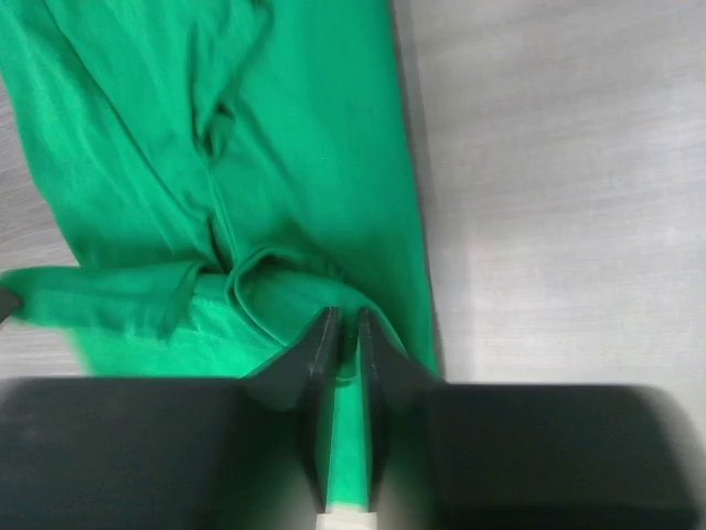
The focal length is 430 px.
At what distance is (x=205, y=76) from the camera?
0.602ft

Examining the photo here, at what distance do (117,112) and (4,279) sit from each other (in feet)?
0.34

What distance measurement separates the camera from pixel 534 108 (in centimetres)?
15.3

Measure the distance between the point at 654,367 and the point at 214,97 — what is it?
21.4 cm

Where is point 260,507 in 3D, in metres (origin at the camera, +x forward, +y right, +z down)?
(0.055, -0.012, 0.031)

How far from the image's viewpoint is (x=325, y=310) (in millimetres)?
137

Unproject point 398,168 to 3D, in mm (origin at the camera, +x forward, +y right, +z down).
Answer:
(172, 17, -38)

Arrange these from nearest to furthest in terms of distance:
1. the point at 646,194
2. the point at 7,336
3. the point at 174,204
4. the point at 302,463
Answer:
the point at 302,463 → the point at 646,194 → the point at 174,204 → the point at 7,336

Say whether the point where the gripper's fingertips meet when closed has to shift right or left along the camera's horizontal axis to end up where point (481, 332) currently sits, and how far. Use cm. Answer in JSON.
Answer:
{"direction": "right", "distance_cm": 6.0}

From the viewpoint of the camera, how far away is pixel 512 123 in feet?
0.52

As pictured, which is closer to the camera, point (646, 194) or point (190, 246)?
point (646, 194)

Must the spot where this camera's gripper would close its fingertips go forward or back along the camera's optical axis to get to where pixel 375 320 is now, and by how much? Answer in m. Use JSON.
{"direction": "back", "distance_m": 0.023}

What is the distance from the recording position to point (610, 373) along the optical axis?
0.18 meters

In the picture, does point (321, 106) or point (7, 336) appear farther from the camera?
point (7, 336)

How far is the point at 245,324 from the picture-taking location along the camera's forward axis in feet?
0.63

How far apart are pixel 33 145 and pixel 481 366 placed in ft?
0.87

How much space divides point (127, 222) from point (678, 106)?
0.807ft

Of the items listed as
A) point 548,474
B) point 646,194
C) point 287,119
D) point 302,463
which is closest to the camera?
point 548,474

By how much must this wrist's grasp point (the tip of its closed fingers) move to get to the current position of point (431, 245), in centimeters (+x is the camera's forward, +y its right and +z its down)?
(3.7, 3.6, -2.6)

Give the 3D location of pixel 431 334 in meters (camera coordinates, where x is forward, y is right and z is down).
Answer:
(0.200, 0.036, 0.032)

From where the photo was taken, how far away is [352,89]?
0.17 meters

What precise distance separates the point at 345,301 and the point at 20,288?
0.17m

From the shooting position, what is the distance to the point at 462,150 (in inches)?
6.57

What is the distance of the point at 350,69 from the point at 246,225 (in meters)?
0.08

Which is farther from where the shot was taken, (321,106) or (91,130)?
(91,130)

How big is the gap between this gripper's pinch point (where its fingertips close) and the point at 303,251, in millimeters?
54

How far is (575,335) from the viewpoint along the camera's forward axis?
179 mm
